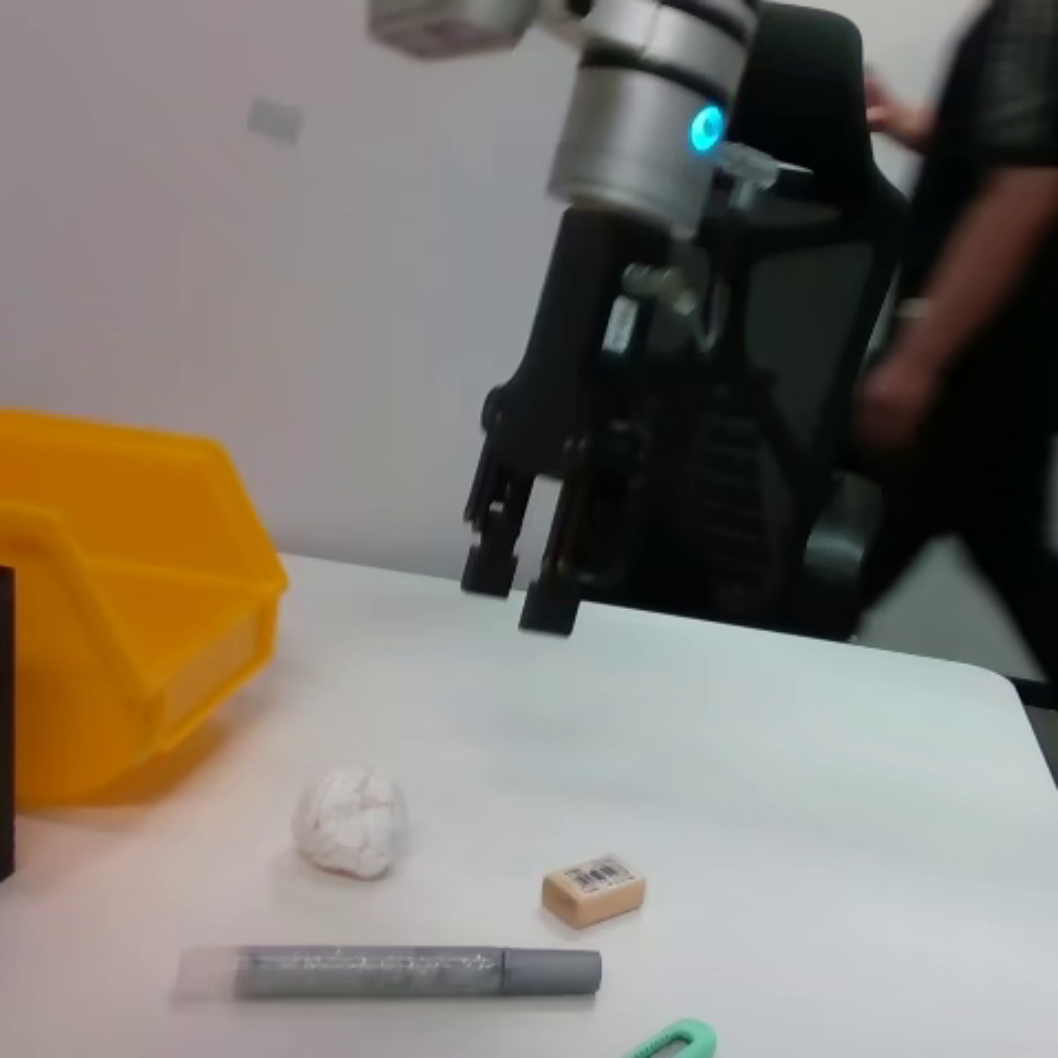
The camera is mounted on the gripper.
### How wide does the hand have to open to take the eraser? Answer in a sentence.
The width across the eraser works out to 0.9 inches.

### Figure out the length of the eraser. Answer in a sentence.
The longest side of the eraser is approximately 1.4 inches.

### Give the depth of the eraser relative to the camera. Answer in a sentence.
In camera coordinates, the eraser has a depth of 18.7 inches.

